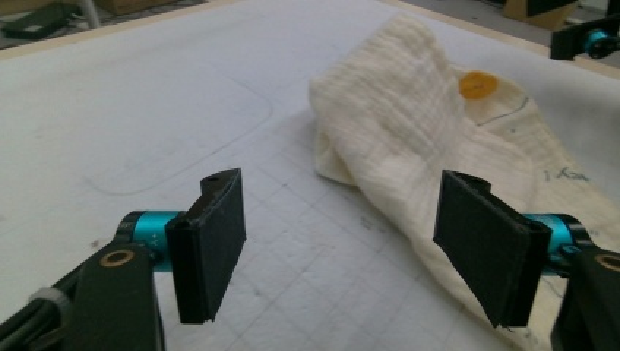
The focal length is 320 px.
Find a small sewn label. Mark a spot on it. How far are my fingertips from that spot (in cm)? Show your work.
Where the fingertips would meet: at (337, 196), depth ≈ 11.4 cm
Small sewn label: at (478, 84), depth ≈ 24.7 cm
Ahead = object depth − fingertip depth = 24.7 − 11.4 = 13.3 cm
Right of the fingertips ≈ 12.2 cm
Down from the fingertips ≈ -7.9 cm
Distance = √(ahead² + right² + down²) = √(13.3² + 12.2² + (-7.9)²) = 19.7 cm
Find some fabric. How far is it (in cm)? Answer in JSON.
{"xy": [404, 129], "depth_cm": 19.9}
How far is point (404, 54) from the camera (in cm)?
21.2
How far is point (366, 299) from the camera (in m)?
0.157
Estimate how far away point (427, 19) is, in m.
0.456
